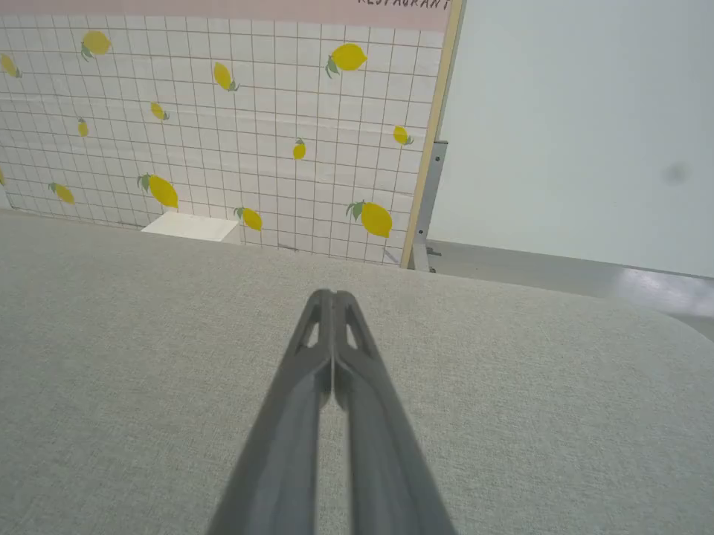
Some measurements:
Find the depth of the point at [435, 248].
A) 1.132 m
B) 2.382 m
A
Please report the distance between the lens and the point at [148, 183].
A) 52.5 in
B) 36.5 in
B
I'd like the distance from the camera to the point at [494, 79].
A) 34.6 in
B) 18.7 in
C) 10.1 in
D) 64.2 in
A
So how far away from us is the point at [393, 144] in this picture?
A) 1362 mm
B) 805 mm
B
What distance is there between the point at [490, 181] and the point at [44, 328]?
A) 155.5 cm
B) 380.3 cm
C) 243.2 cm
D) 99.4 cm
D
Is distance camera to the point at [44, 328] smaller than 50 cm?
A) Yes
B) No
A
